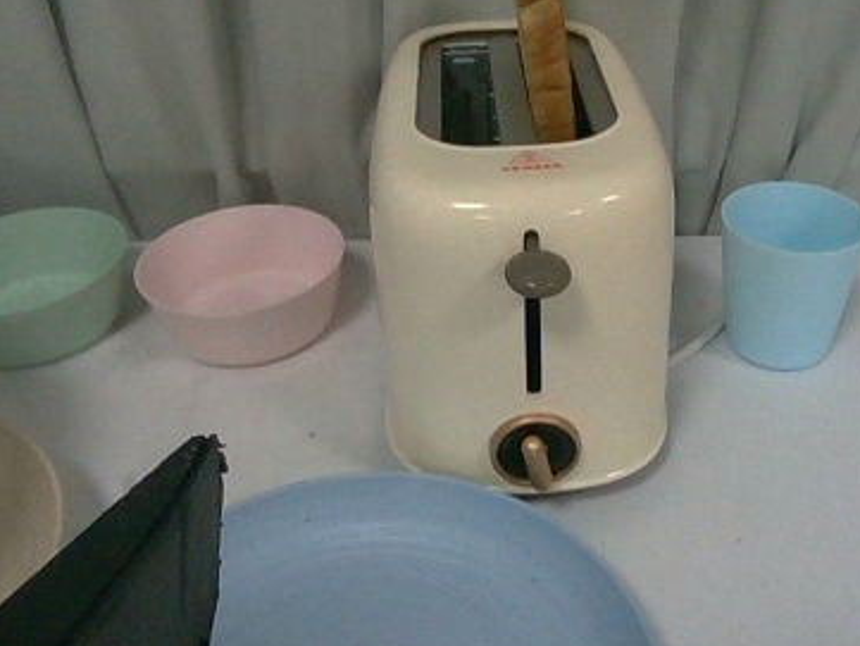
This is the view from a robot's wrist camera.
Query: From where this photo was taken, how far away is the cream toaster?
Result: 35.4 cm
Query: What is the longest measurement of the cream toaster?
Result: 19.3 cm
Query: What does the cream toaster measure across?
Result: 12.0 cm
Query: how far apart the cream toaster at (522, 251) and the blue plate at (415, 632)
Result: 15.6 cm
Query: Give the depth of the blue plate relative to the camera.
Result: 37.1 cm
